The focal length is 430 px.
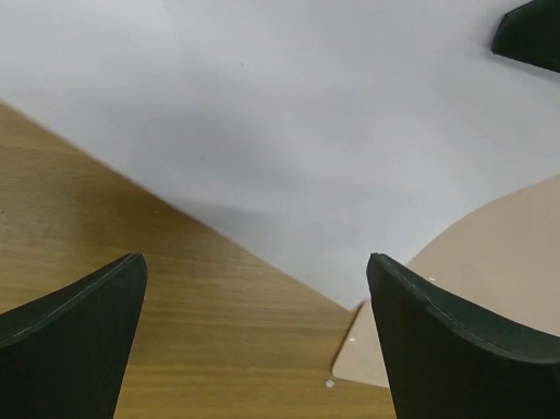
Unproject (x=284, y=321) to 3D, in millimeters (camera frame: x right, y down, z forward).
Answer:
(2, 57, 217)

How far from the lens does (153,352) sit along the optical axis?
200 mm

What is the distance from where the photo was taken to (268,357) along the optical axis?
0.720 feet

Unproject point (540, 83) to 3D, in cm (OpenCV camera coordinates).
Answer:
(13.8, -6.7, 22.6)

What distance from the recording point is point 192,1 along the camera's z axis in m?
0.167

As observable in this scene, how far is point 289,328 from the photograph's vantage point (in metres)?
0.219

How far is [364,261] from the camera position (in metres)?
0.222

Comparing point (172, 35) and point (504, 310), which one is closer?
point (172, 35)

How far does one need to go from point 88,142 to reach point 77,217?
32 mm

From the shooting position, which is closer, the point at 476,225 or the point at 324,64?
the point at 324,64

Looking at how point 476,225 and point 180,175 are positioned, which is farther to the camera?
point 476,225

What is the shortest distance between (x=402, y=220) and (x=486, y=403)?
15.8cm

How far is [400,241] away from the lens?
22.5cm

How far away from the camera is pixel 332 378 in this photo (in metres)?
0.236

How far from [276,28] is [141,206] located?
9.4cm

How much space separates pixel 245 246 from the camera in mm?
200

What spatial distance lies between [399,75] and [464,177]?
0.223 ft
